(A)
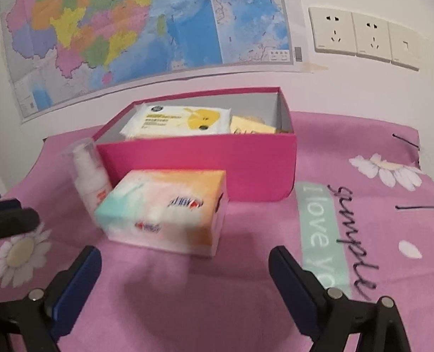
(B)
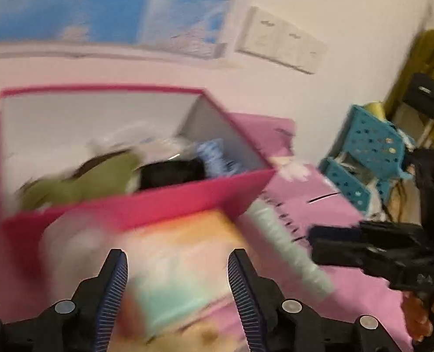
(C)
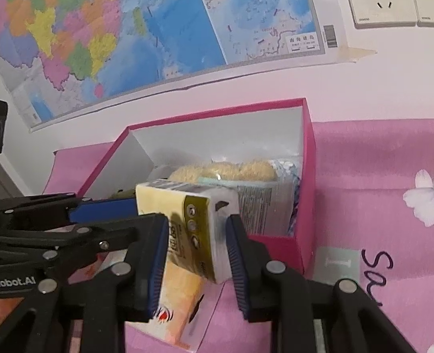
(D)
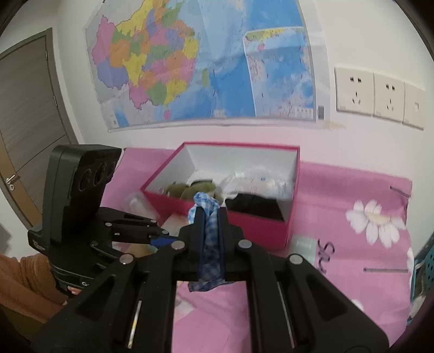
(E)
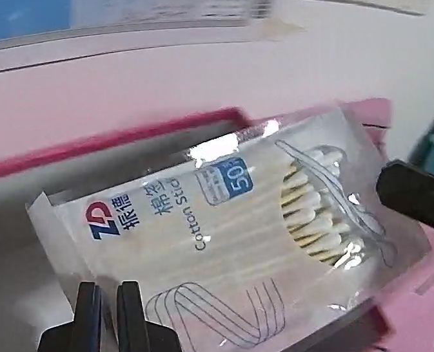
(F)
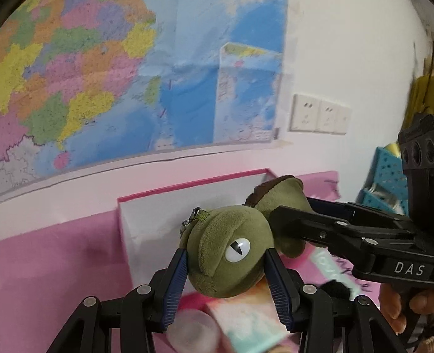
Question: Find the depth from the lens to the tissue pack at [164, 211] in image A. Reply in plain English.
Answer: It's roughly 7.6 in from the lens.

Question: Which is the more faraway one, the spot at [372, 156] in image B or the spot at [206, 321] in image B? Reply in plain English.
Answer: The farther one is the spot at [372, 156] in image B.

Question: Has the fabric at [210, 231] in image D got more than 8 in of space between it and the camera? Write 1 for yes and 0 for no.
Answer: 0

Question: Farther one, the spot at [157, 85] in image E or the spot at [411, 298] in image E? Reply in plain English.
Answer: The spot at [411, 298] in image E.

